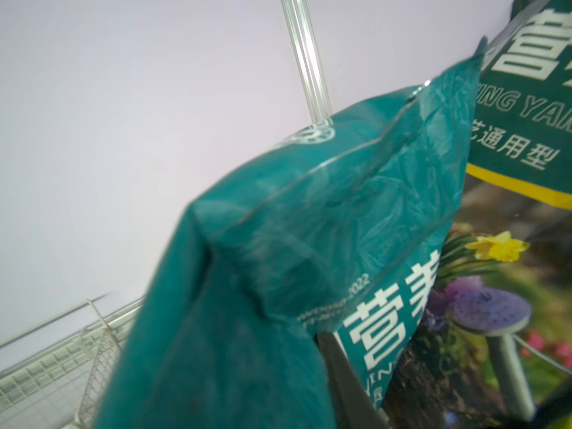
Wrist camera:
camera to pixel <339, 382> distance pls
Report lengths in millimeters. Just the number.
68
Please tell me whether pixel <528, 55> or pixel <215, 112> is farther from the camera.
pixel <215, 112>
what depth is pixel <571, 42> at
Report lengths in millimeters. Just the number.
122
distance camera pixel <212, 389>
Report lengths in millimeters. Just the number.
65
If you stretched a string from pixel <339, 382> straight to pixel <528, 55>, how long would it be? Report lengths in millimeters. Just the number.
191
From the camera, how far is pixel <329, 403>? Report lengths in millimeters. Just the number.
72
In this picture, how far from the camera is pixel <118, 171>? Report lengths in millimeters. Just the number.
332
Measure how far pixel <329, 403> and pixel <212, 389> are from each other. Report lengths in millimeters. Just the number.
34
